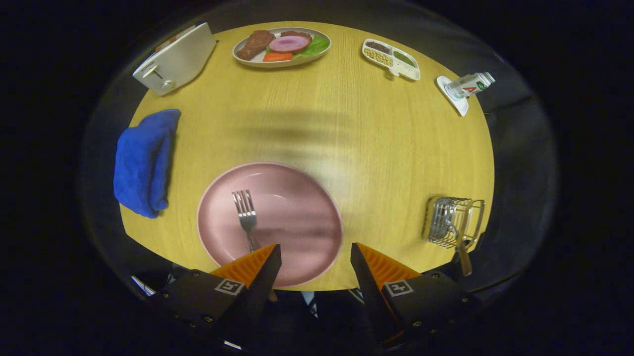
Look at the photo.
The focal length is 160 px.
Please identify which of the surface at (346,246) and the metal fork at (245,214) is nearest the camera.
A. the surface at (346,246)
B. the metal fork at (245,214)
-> B
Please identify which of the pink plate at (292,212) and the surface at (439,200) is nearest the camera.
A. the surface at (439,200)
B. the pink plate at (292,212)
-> B
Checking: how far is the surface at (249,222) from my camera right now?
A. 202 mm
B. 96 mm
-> A
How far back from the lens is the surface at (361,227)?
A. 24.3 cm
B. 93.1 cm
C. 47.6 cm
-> A
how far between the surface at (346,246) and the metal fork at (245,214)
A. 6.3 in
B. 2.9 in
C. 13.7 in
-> A
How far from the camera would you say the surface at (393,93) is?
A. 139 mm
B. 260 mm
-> B
